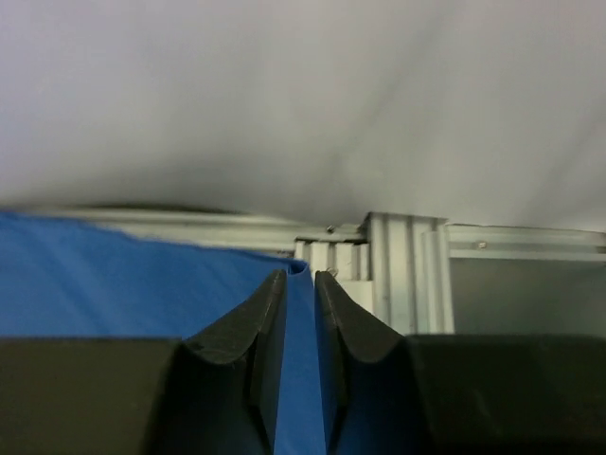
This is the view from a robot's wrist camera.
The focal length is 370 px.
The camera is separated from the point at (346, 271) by 44.8 cm.
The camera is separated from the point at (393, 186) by 36.0 cm.
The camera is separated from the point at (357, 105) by 24.2 cm.
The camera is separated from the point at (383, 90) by 22.8 cm.
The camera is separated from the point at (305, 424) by 37.1 cm.
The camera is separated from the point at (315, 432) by 37.0 cm.
